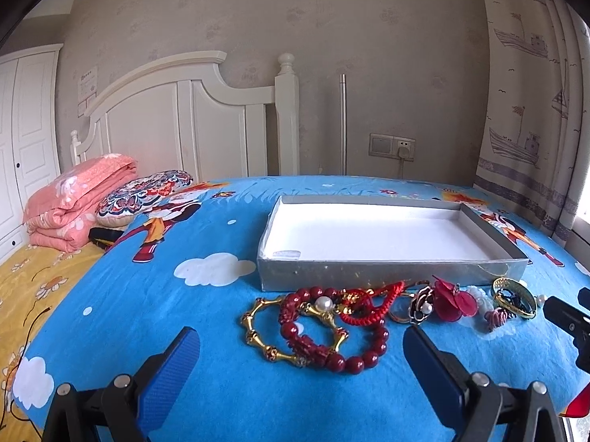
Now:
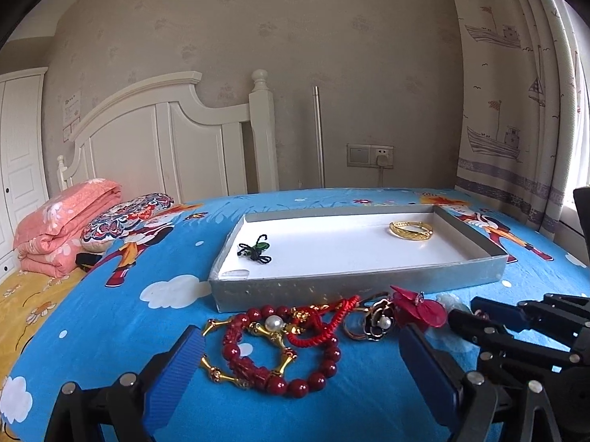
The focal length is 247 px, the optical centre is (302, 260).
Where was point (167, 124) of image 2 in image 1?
[189, 101]
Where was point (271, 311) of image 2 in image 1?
[320, 292]
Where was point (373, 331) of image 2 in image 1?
[416, 315]
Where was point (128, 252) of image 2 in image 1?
[154, 227]
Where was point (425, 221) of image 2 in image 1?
[451, 218]
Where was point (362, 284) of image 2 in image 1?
[403, 272]
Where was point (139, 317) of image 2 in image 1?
[176, 294]
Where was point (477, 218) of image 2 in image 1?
[496, 218]
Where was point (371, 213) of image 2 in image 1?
[401, 204]
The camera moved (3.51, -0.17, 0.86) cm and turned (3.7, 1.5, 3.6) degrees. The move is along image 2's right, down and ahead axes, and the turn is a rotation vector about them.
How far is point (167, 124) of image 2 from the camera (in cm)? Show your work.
In image 1: (189, 101)
Lens distortion: too large to triangulate
Depth by eye: about 81.5 cm
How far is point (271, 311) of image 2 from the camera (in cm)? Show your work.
In image 1: (320, 292)
Lens distortion: small
Corrected for the turn = (320, 292) rotated by (-3.7, -1.5, -3.6) degrees = (316, 307)
Shift in x = 316 - 271 = 45 px
Pixels from centre = 316 - 302 = 14 px
Depth = (focal length * move right - pixels from centre * move ahead) / shift = (247 * 3.51 - 14 * 0.86) / 45 = (866.97 - 12.04) / 45 = 854.93 / 45 = 19.0 cm
